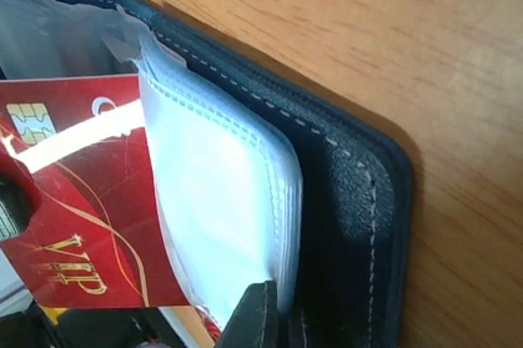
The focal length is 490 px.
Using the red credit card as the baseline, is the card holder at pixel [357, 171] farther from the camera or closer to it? closer
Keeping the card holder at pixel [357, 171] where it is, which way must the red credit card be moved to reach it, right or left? right
